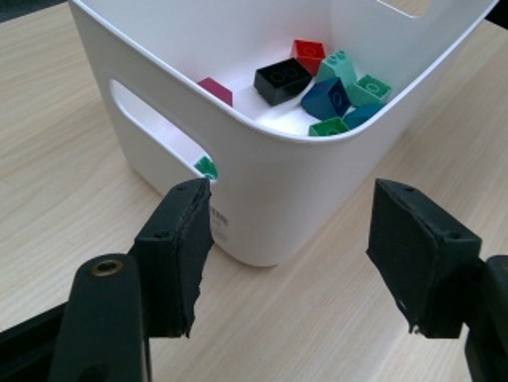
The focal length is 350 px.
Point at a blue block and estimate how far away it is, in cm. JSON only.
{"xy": [326, 101], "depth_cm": 32.1}
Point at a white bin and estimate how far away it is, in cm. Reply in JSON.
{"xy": [162, 42], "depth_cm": 26.5}
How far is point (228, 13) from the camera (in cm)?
30.2
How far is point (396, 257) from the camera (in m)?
0.088
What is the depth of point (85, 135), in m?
0.301
